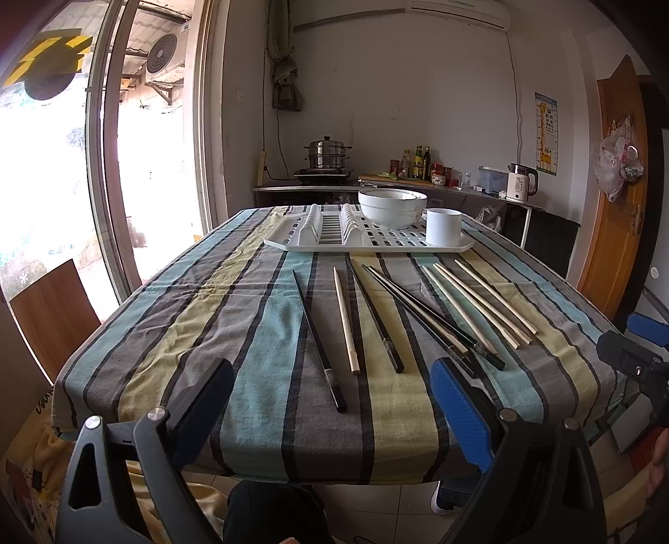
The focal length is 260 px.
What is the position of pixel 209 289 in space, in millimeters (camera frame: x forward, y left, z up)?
(317, 161, -3)

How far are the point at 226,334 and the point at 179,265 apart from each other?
240mm

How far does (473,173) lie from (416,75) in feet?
2.789

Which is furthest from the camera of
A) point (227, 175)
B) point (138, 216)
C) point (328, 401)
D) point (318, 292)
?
point (138, 216)

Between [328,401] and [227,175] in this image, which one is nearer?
[328,401]

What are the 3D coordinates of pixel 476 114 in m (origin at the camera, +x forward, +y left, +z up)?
(1.328, -1.057, 1.263)

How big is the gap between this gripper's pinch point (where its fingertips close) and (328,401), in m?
0.060

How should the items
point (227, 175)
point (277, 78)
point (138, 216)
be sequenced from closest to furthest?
point (227, 175) < point (277, 78) < point (138, 216)

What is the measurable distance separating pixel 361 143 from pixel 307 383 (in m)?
1.851

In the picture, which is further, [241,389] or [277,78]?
[277,78]

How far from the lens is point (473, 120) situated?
4.460 ft

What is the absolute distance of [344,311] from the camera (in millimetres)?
267

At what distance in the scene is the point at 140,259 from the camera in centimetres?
222.7

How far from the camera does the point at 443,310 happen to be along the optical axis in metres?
0.272

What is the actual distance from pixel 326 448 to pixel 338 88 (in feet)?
6.729

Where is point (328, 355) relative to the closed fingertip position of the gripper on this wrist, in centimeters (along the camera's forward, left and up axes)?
(8.2, 0.2, -2.3)

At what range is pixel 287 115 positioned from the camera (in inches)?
63.55

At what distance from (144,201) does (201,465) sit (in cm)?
306.9

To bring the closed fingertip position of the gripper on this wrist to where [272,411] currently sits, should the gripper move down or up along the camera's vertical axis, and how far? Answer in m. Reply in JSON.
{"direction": "down", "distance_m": 0.051}

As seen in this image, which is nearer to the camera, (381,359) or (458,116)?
(381,359)

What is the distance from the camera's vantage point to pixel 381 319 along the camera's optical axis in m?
0.259

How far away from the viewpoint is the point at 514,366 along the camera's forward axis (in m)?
0.185

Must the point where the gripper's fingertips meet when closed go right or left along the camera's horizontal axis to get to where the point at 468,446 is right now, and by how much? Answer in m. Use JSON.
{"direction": "right", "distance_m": 0.048}

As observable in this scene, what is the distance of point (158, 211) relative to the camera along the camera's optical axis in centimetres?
217.3

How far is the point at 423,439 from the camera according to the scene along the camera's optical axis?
138mm

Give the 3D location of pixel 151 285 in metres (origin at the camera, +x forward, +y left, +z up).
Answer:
(0.327, 0.276, 0.004)

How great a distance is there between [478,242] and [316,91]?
1.738 m
